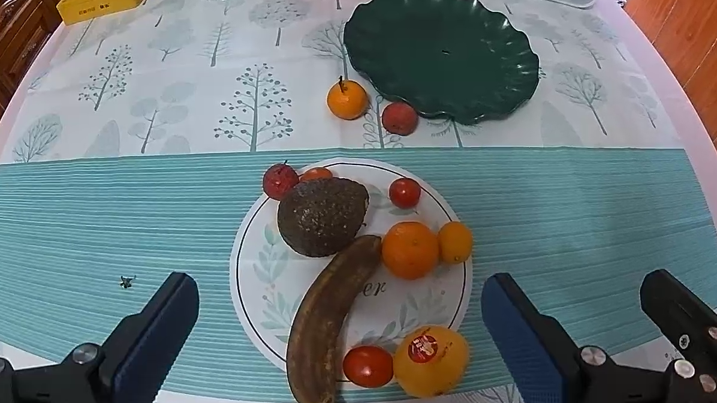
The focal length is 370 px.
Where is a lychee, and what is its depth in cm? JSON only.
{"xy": [399, 118], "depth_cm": 34.8}
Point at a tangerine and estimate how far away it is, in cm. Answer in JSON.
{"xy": [346, 100], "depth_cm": 35.7}
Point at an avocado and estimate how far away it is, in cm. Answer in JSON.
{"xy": [321, 217], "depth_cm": 26.6}
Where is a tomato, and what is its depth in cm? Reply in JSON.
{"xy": [367, 367], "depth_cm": 23.7}
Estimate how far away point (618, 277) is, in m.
0.279
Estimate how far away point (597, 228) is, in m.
0.308
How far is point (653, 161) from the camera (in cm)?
34.9
